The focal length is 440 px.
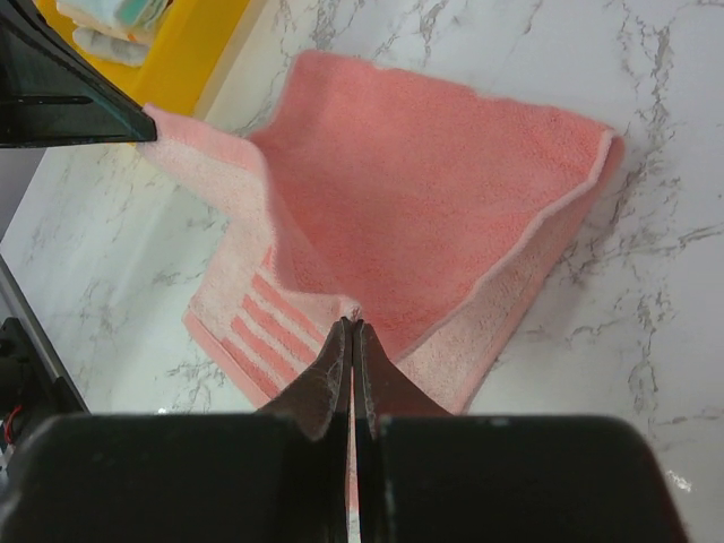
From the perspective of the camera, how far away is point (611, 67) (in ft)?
0.78

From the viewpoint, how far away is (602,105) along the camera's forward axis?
23.4 centimetres

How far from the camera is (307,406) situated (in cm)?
8.1

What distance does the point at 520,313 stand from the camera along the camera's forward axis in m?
0.23

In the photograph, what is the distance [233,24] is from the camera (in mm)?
428

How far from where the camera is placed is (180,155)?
0.866 ft

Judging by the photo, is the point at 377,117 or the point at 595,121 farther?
the point at 377,117

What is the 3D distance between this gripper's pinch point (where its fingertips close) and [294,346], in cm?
16.3

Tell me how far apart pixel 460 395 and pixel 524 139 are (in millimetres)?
145

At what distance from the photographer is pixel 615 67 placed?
23.5 cm

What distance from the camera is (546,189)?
0.23 m

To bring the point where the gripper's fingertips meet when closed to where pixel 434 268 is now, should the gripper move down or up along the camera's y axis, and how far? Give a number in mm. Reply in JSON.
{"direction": "up", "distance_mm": 23}

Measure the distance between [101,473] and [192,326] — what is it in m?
0.36

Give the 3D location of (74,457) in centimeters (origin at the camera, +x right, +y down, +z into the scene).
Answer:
(-2.1, 1.4, 3.2)

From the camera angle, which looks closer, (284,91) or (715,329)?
(715,329)

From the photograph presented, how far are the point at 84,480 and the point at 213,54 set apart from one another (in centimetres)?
47.3

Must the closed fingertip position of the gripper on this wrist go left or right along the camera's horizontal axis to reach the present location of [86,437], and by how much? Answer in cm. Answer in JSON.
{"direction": "left", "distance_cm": 1.9}

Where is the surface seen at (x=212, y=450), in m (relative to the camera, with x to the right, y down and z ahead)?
(-0.011, 0.013, 0.032)

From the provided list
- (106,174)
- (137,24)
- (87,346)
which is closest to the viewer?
(137,24)

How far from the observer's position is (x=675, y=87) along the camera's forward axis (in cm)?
21.8

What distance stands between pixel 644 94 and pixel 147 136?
27.5 cm

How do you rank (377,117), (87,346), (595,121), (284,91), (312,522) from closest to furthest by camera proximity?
(312,522) → (595,121) → (377,117) → (284,91) → (87,346)

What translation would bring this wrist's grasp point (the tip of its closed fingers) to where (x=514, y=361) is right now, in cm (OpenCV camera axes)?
(8.2, 2.5, 8.0)

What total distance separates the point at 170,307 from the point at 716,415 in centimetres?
37.8

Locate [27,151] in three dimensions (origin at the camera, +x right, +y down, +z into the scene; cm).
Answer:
(-49.4, -18.1, 65.0)

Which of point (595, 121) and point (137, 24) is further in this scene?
point (137, 24)

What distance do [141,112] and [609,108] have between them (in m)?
0.26
